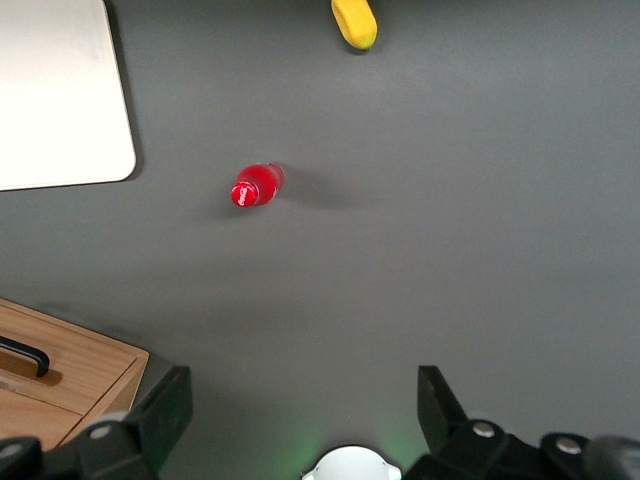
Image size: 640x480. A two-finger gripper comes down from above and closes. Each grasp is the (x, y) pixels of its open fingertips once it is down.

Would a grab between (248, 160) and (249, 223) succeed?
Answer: Yes

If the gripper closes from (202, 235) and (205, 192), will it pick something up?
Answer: No

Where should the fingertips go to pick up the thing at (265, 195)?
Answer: [[238, 170], [269, 206]]

